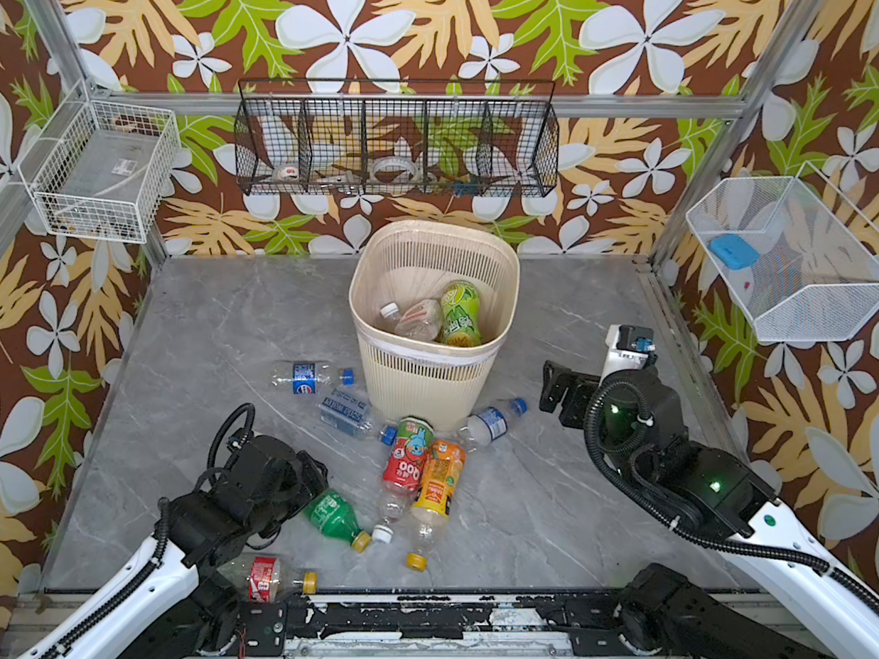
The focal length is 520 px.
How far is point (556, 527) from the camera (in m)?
0.853
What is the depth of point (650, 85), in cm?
93.0
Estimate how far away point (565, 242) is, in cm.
123.8
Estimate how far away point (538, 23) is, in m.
0.848
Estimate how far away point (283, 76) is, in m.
0.917
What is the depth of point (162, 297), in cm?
116.2
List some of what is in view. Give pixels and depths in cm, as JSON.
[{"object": "blue item in right basket", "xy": [732, 248], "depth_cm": 87.7}, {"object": "black base rail", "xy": [596, 623], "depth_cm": 75.8}]
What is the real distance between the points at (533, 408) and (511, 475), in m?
0.142
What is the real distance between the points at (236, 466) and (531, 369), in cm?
62.7
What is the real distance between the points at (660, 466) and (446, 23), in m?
0.729
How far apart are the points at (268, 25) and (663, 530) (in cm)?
104.5
